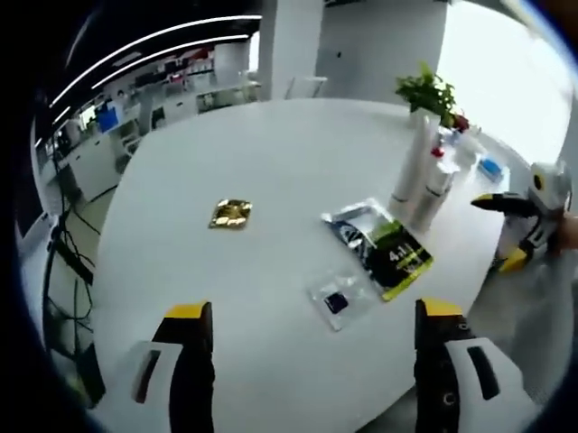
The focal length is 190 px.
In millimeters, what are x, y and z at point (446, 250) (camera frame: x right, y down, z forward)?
(247, 50, 273)

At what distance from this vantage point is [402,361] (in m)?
0.16

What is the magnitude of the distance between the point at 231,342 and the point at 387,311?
0.19m

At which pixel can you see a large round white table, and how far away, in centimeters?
(271, 180), 36.4 centimeters

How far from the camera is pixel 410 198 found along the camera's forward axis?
11.40 inches

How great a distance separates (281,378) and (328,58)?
3.64m

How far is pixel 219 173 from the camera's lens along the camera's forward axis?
0.38 m

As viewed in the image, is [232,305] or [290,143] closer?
[232,305]

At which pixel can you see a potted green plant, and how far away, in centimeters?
(426, 90), 67.3 centimeters

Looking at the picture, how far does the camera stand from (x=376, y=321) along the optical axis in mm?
194

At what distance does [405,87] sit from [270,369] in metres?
1.20

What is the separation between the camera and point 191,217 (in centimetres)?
28.4

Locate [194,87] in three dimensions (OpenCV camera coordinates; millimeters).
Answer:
(-1581, -1887, 1816)

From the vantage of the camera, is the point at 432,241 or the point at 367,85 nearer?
the point at 432,241

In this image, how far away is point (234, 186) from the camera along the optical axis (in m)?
0.35

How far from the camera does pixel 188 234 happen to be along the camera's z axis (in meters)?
0.26

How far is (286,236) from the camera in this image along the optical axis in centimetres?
27.4

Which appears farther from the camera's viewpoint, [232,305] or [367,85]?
[367,85]

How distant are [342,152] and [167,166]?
479 millimetres
